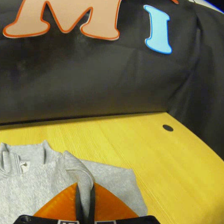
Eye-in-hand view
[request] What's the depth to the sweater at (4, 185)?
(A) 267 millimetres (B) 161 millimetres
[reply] B
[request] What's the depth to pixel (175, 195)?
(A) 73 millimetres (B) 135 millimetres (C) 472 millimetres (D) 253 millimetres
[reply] D
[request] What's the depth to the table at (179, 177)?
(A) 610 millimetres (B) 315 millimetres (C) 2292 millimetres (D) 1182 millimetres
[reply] B
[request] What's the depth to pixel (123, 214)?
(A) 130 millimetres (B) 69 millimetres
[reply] B
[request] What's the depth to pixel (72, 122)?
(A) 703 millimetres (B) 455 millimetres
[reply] B
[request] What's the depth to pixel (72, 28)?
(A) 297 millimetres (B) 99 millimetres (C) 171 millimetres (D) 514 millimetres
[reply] A
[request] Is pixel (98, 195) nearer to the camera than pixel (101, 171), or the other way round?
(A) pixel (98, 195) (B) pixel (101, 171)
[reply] A
